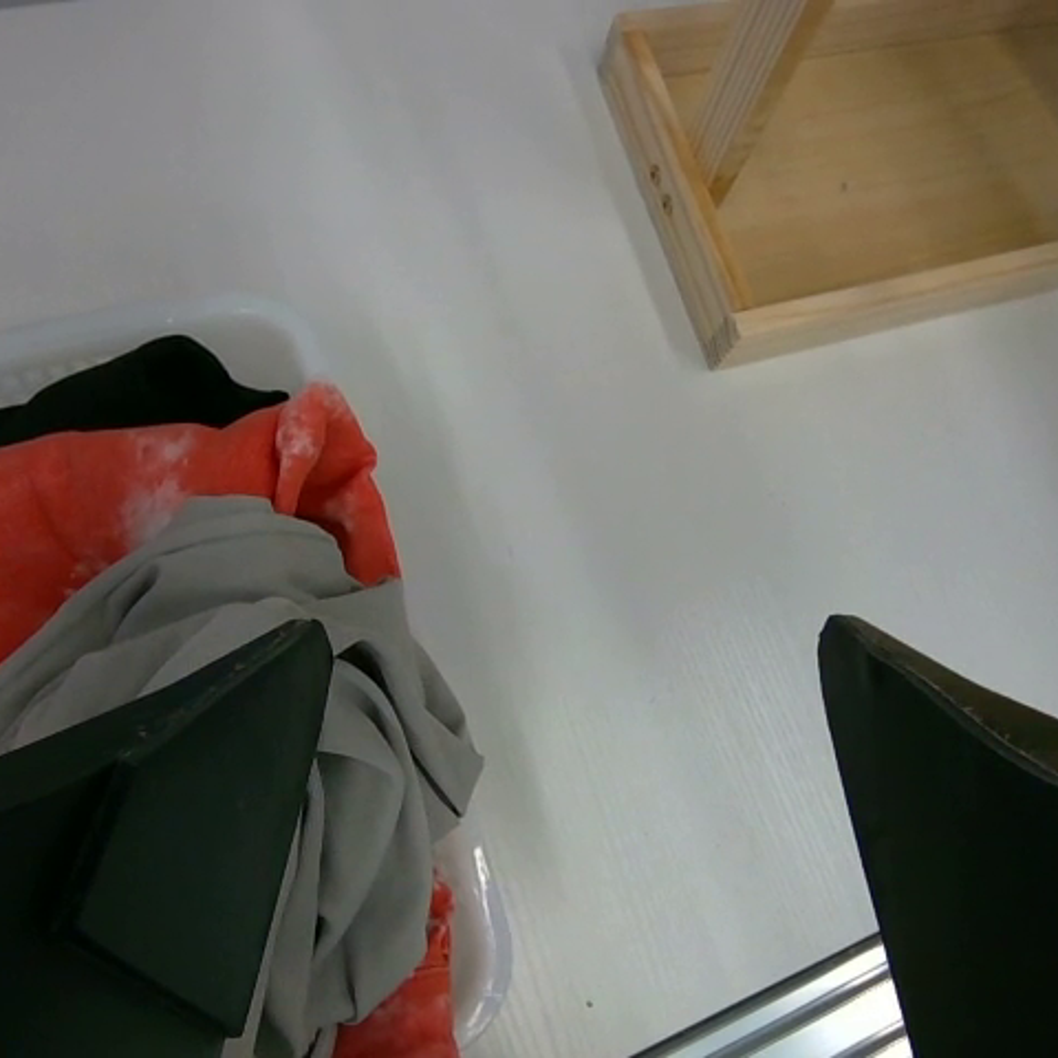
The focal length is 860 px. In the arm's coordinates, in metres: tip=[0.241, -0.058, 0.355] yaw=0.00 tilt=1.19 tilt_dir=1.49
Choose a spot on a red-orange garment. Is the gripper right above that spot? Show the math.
Red-orange garment: pixel (408, 1026)
Going straight down, the gripper lands at: (464, 757)
Error right in the image ~ -0.024 m
Error up in the image ~ -0.104 m
Image right, in the arm's axes = (cos(yaw), sin(yaw)) = (cos(0.00), sin(0.00)) = (1.000, 0.000)
Image up, in the arm's axes = (-sin(yaw), cos(yaw)) = (0.000, 1.000)
Move = error right * image right + error up * image up = -0.024 * (1.000, 0.000) + (-0.104) * (0.000, 1.000) = (-0.024, -0.104) m
Target = tip + move = (0.241, -0.058) + (-0.024, -0.104) = (0.217, -0.162) m
Distance to move = sqrt((-0.024)**2 + (-0.104)**2) = 0.107 m
Lined up (within 0.02 m)? 0.107 >= 0.02, so no
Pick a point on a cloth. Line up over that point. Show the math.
Cloth: pixel (232, 571)
Going straight down, the gripper lands at: (464, 757)
Error right in the image ~ -0.088 m
Error up in the image ~ 0.046 m
Image right, in the arm's axes = (cos(yaw), sin(yaw)) = (cos(0.00), sin(0.00)) = (1.000, 0.000)
Image up, in the arm's axes = (-sin(yaw), cos(yaw)) = (0.000, 1.000)
Move = error right * image right + error up * image up = -0.088 * (1.000, 0.000) + 0.046 * (0.000, 1.000) = (-0.088, 0.046) m
Target = tip + move = (0.241, -0.058) + (-0.088, 0.046) = (0.153, -0.012) m
Distance to move = sqrt((-0.088)**2 + 0.046**2) = 0.099 m
Already lined up (within 0.02 m)? 0.099 >= 0.02, so no
